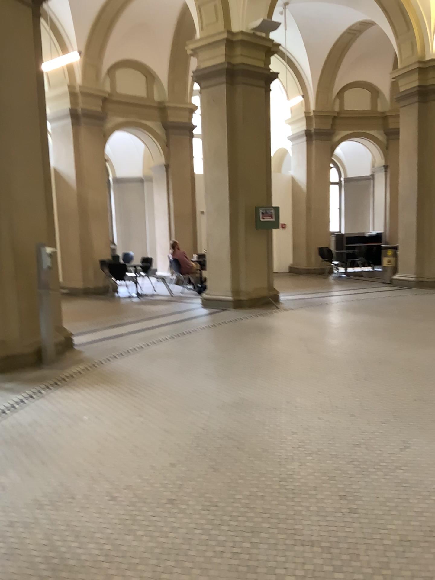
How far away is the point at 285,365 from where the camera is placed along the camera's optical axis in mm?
4898

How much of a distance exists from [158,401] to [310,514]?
74.8 inches

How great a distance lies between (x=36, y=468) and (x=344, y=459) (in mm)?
1877

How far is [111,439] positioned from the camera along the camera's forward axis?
332cm

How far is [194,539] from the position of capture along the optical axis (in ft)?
7.31

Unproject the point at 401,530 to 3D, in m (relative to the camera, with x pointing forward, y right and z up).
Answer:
(2.26, 0.85, -1.13)

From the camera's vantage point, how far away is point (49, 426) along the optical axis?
11.8 ft

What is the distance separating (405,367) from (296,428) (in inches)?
71.2

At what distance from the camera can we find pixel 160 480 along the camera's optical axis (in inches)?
109

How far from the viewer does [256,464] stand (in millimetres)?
2906

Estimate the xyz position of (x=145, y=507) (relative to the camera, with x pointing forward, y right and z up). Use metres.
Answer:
(2.50, -0.38, -1.13)

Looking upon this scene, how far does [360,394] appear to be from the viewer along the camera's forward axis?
4.04 m

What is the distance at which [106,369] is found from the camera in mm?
4902

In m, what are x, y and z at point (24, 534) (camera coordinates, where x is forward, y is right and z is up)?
(2.31, -0.93, -1.18)

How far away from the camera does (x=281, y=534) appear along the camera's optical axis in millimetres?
2244

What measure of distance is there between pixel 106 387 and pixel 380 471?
2.53 m
